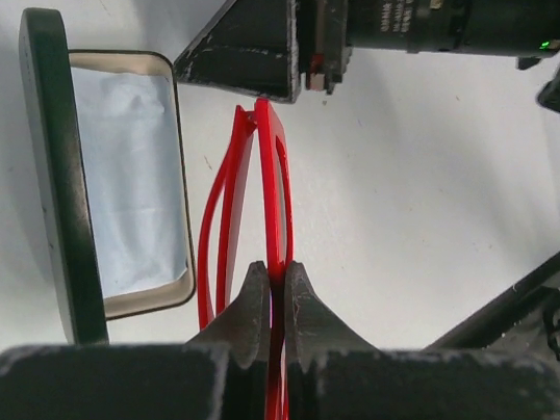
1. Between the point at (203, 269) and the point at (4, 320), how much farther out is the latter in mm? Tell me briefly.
Depth difference is 58 mm.
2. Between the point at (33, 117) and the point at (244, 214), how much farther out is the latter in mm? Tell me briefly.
By about 102 mm.
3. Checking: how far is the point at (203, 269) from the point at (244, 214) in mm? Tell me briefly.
118 mm or so.
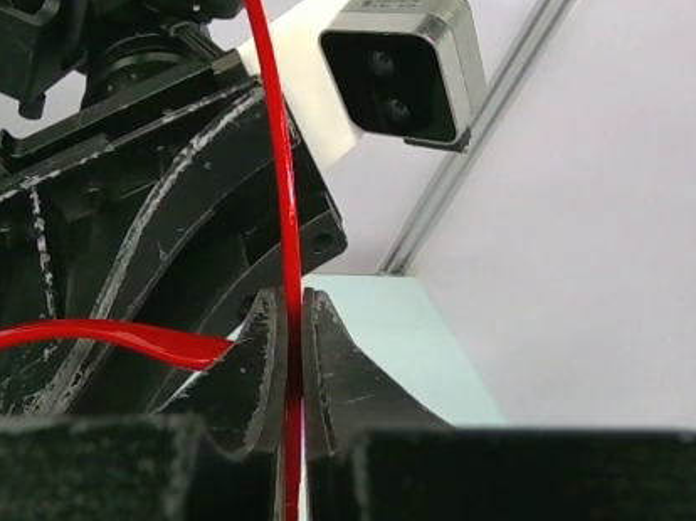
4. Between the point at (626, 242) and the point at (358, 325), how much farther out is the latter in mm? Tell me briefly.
Depth difference is 161 mm.
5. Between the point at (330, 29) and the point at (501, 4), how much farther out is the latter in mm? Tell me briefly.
By about 630 mm.
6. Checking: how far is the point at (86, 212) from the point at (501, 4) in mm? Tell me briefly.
767 mm or so.
